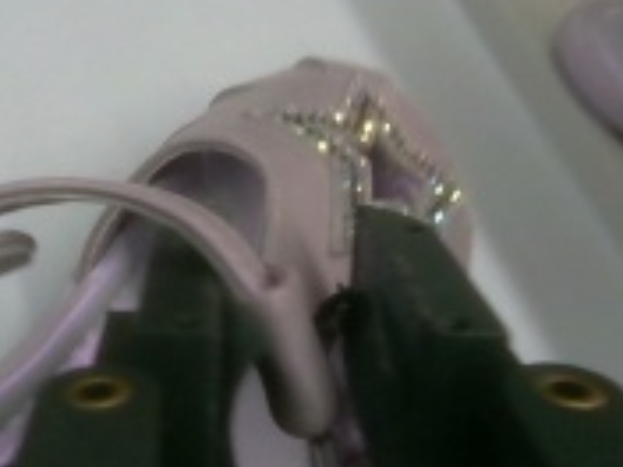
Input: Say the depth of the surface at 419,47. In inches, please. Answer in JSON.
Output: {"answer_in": 9.6}
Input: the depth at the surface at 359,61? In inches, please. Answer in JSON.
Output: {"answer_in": 8.9}
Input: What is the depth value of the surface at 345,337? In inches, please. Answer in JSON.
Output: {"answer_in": 4.1}
